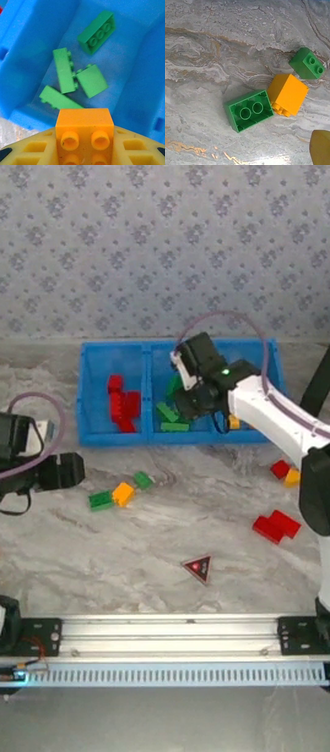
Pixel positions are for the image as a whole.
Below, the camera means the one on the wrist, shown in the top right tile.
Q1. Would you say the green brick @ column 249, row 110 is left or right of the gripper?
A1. right

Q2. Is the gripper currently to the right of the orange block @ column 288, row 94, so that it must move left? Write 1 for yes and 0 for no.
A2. 0

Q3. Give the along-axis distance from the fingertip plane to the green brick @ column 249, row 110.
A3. 105 millimetres

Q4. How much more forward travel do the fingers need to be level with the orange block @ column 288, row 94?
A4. 117 millimetres

